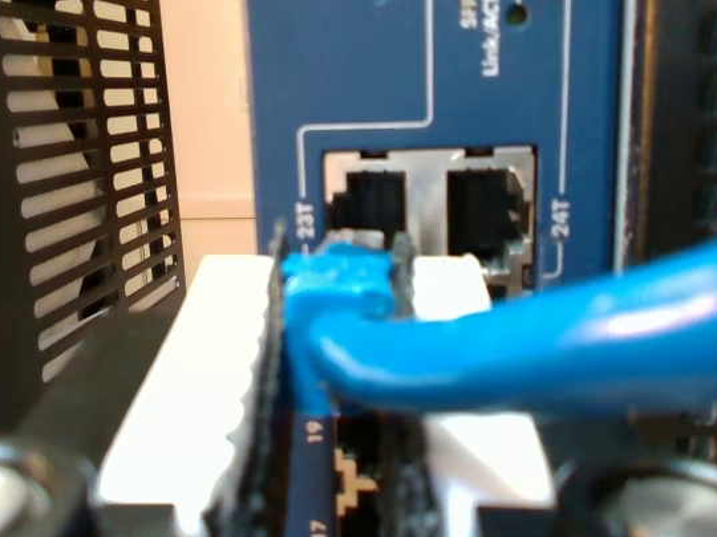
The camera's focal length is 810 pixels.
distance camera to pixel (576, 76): 9.5 centimeters.
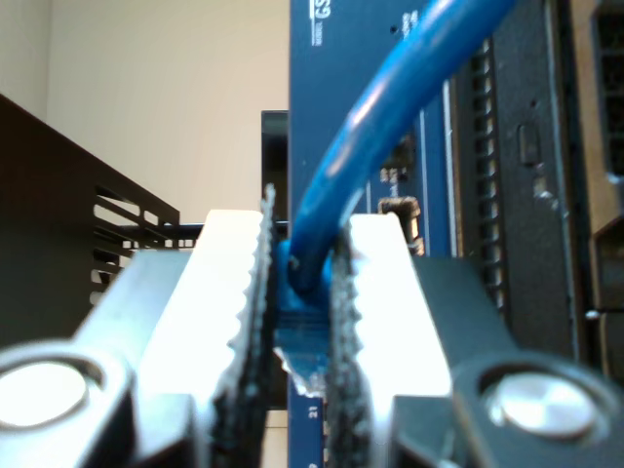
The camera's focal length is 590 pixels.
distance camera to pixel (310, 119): 19.4 centimeters.
